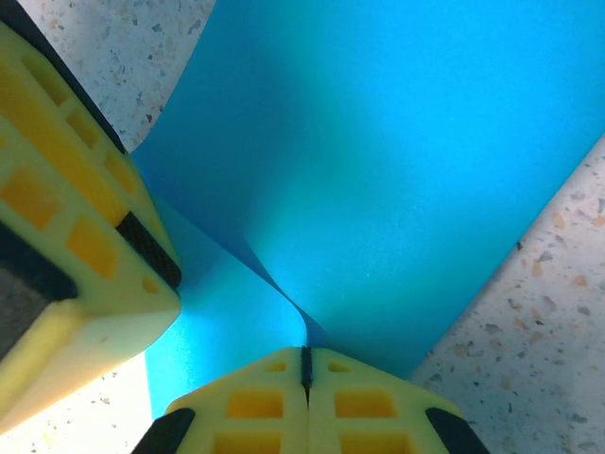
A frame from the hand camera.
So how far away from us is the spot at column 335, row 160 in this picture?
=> 91 millimeters
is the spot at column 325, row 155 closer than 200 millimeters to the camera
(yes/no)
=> yes
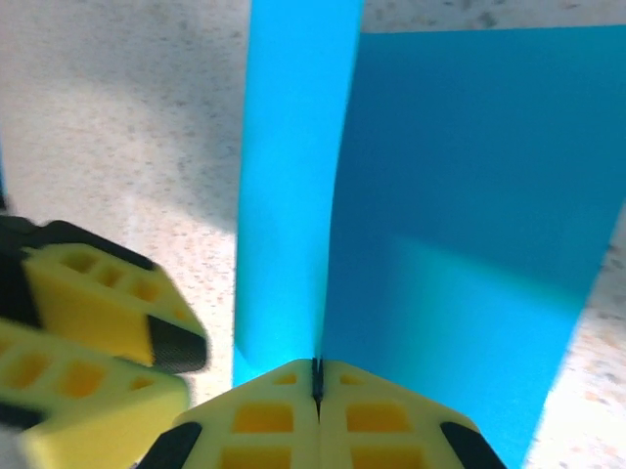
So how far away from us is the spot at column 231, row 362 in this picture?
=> 217 millimeters
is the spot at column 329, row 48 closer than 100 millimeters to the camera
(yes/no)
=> no
